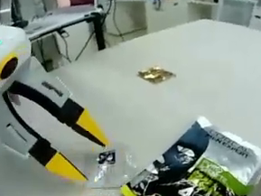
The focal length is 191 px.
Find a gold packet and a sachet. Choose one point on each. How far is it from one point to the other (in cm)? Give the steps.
Gold packet: pixel (155, 74), depth ≈ 41.0 cm
Sachet: pixel (107, 156), depth ≈ 24.1 cm
Gap in the image plane ≈ 17.0 cm
Depth gap = 41.0 − 24.1 = 16.9 cm
Distance = √(gap in the image plane² + depth gap²) = √(17.0² + 16.9²) = 24.0 cm
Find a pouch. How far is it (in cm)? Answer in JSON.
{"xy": [198, 183], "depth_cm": 18.1}
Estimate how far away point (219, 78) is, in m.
0.36
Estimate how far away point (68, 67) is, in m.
0.54
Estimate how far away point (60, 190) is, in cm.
20.7
